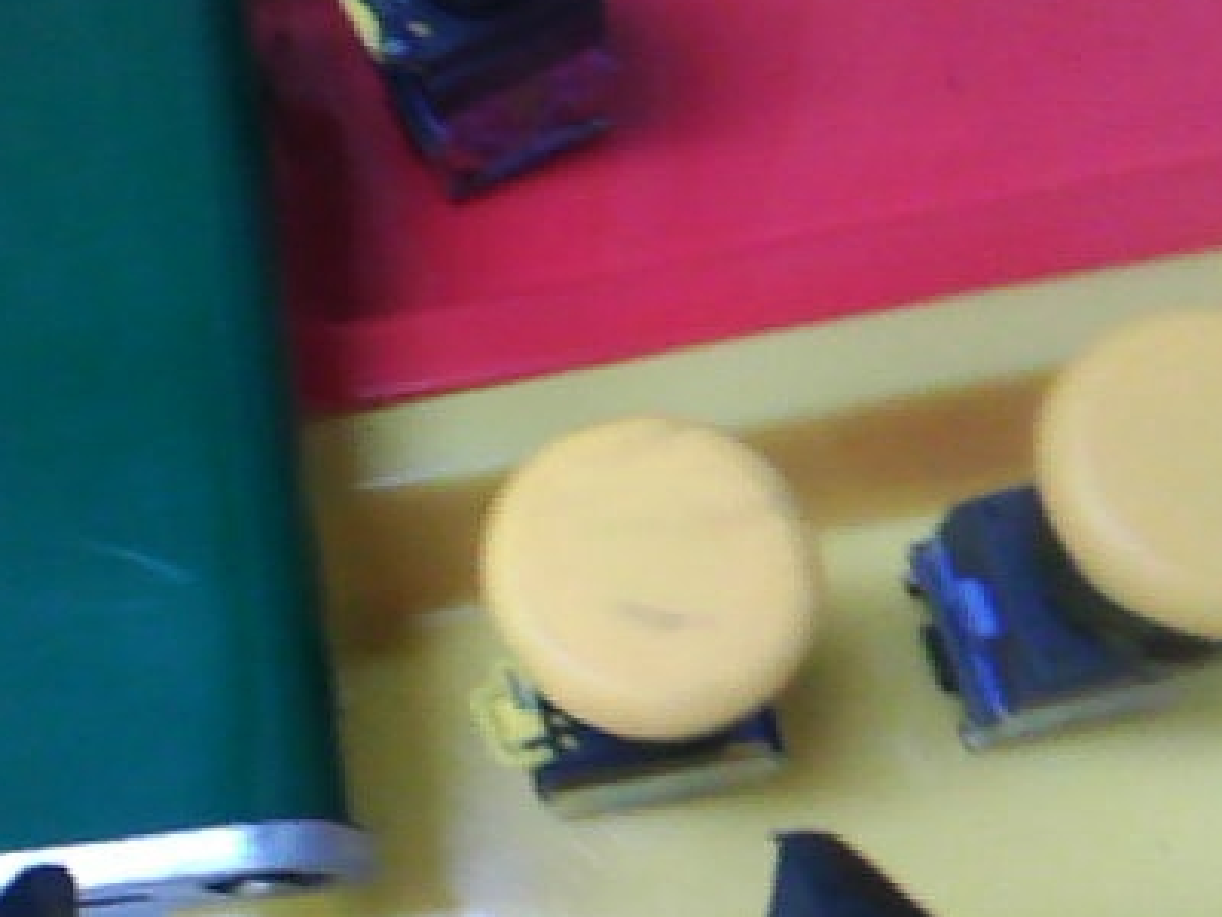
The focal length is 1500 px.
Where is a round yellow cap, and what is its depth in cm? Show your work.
Position in the image: (649, 551)
Edge pixels: (583, 431), (720, 724)
Size in the image = sqrt((720 - 583)^2 + (724 - 431)^2) = 323 px
Physical size: about 3.7 cm
Distance from the camera = focal length * physical size / size in the image = 1500 * 3.7 / 323 = 17.2 cm
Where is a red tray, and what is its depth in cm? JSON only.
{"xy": [927, 77], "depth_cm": 27.6}
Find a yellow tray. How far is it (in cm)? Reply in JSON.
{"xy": [1177, 872], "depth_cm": 22.7}
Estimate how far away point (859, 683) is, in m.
0.241
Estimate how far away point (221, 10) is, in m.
0.212
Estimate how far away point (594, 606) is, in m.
0.169
